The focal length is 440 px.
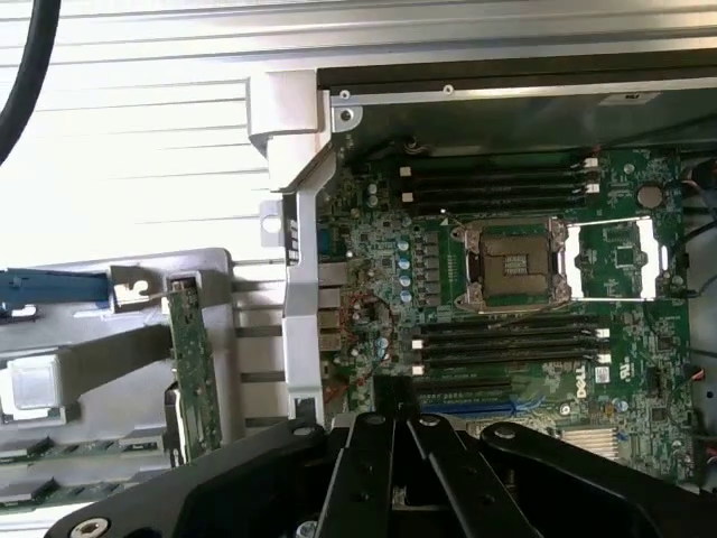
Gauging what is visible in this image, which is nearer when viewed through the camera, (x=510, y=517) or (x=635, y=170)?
(x=510, y=517)

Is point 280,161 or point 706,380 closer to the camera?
point 280,161

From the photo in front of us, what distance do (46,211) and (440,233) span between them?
13.56 inches

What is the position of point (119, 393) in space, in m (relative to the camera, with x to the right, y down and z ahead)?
(-0.205, 0.103, 0.376)

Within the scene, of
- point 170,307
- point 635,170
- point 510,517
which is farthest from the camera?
point 635,170

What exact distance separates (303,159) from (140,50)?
0.884 feet

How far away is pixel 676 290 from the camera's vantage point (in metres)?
0.354

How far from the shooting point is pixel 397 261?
360mm

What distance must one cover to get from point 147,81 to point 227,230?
0.148m

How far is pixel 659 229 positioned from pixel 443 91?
255 millimetres

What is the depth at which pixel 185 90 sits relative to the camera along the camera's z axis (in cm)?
38.0

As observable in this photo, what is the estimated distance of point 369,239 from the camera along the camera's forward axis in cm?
36.0

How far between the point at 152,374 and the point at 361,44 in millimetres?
334

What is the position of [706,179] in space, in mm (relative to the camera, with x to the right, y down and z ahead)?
(263, -71, 329)

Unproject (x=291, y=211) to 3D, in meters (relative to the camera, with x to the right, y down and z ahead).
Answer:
(-0.034, -0.032, 0.228)

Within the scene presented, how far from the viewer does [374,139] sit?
0.983 feet

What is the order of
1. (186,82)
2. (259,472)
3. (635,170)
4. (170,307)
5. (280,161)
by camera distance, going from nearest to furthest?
(259,472)
(280,161)
(170,307)
(635,170)
(186,82)

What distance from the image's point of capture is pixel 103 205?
384 mm

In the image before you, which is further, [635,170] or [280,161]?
[635,170]

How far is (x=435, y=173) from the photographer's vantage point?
1.164 feet

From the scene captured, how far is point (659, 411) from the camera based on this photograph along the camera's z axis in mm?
356

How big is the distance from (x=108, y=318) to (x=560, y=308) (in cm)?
38.0

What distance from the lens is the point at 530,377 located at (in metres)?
0.358
